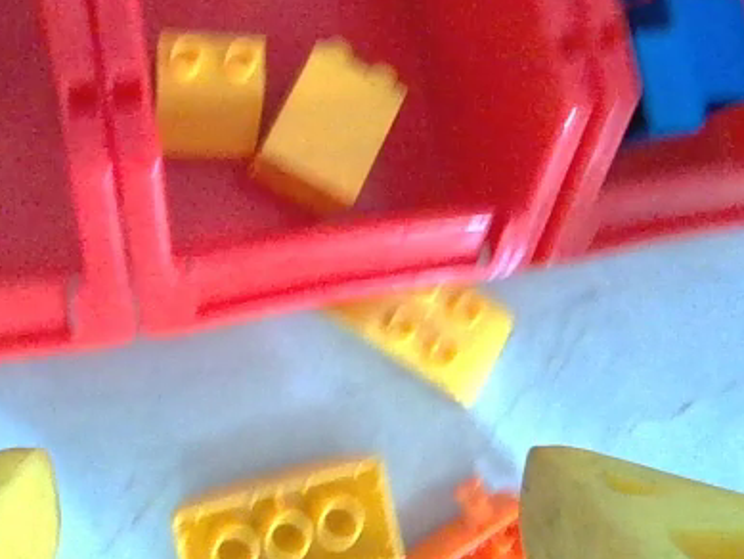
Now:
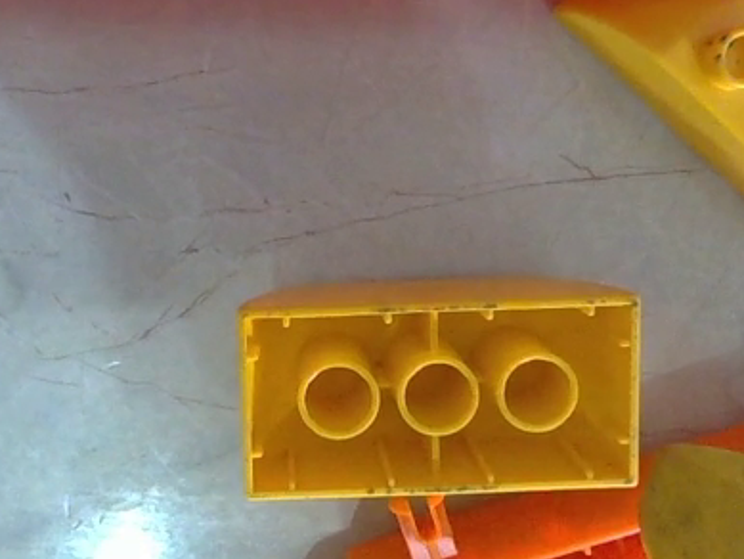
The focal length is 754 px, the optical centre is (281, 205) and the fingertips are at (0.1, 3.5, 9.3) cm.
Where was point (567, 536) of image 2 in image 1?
out of view
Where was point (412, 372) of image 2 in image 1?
[270, 532]
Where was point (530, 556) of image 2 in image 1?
out of view
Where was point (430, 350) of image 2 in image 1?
[278, 515]
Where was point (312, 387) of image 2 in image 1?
[218, 553]
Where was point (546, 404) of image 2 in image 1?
[345, 533]
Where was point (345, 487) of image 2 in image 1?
out of view
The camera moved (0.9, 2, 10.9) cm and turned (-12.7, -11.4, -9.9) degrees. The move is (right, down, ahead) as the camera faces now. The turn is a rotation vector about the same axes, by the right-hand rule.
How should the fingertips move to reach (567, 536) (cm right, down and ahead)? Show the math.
In image 1: out of view, so can't triangulate
Estimated depth ≈ 12.5 cm
Right of the camera = (x - centre x) · depth / focal length = (567 - 281) · 12.5 / 754 = 4.7 cm
Down from the camera = (y - centre y) · depth / focal length = (536 - 205) · 12.5 / 754 = 5.5 cm
Offset = (right, down, depth) - fingertips = (4.7, 5.5, 12.5) - (0.1, 3.5, 9.3) = (4.6, 2.0, 3.2) cm
Would closing now pinch that exact spot? no
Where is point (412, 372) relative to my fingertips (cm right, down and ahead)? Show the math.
In image 1: (270, 532)
Lens distortion: small
Without the rotation = (270, 532) rotated by (12.7, 11.4, 9.9) degrees = (378, 357)
Parallax in x = 378 - 412 = -34 px
Pixels from centre = 378 - 281 = 97 px
Depth = (focal length · move right - pixels from centre · move ahead) / parallax = (754 · 0.9 - 97 · 10.9) / (-34) = (678.6 - 1057.3) / (-34) = -378.7 / (-34) = 11.1 cm
Right of the camera = (x - centre x) · depth / focal length = (412 - 281) · 11.1 / 754 = 1.9 cm
Down from the camera = (y - centre y) · depth / focal length = (372 - 205) · 11.1 / 754 = 2.5 cm
Offset = (right, down, depth) - fingertips = (1.9, 2.5, 11.1) - (0.1, 3.5, 9.3) = (1.8, -1.0, 1.8) cm
Would closing now pinch that exact spot? no
